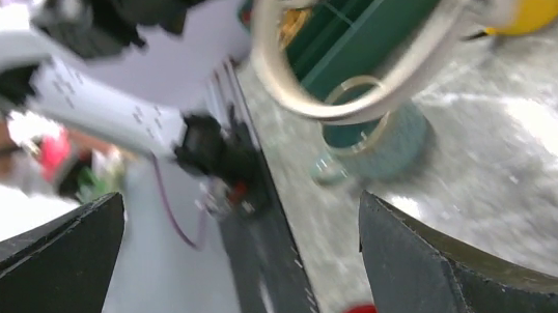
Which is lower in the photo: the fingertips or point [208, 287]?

Point [208, 287].

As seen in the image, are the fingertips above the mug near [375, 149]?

No.

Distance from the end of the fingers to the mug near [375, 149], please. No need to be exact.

Roughly 304 mm.

